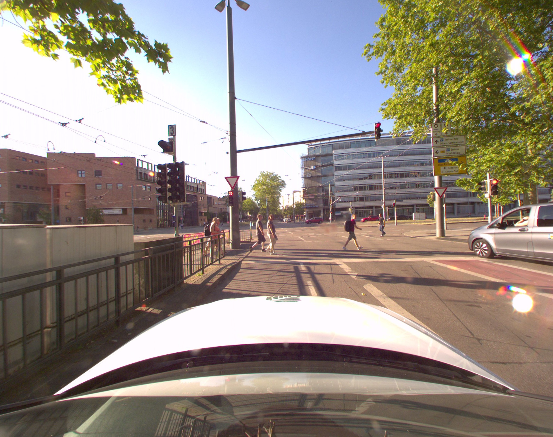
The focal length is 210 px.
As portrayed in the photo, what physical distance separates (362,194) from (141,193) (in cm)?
6454

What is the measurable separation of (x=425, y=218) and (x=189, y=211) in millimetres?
72632

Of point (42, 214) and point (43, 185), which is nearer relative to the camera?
point (42, 214)

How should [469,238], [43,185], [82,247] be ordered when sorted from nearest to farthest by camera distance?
1. [82,247]
2. [469,238]
3. [43,185]

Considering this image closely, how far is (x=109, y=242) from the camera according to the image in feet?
9.74

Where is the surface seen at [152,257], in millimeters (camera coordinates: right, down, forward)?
(-2188, 672, 3527)

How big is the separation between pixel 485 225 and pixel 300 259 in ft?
21.9

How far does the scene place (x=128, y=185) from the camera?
56748mm

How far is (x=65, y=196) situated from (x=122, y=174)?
1493 centimetres

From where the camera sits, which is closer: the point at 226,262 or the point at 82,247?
the point at 82,247

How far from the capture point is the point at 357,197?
63030 mm

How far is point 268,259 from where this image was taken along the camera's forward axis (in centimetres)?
787

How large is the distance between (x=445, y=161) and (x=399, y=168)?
54.5 meters

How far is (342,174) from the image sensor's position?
6365 cm

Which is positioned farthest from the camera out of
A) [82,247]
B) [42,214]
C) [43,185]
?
[43,185]

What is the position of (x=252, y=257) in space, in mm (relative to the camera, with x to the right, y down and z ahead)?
(-1119, 1626, 8454)

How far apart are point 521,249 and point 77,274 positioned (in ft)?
33.6

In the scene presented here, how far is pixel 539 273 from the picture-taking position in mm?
5250

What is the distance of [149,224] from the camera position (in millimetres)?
61629

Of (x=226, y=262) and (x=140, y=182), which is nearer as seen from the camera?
(x=226, y=262)

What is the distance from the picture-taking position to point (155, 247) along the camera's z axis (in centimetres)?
365

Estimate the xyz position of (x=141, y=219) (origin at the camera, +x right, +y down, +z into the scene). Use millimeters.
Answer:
(-39528, 536, 59032)

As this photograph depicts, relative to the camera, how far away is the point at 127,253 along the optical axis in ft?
9.85
